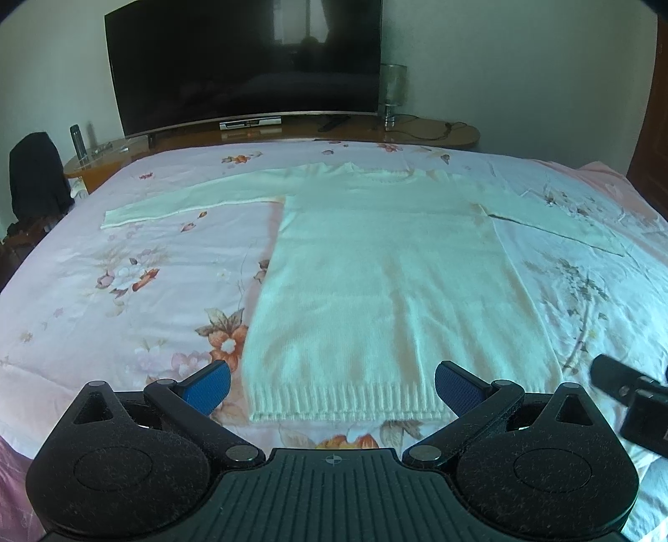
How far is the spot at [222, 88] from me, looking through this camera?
103.7 cm.

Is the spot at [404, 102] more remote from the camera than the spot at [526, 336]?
Yes.

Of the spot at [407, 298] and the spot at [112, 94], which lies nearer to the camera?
The spot at [407, 298].

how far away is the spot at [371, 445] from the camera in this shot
25.1 cm.

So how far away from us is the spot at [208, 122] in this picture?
114.3 cm.

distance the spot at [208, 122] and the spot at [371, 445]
137.3 cm.

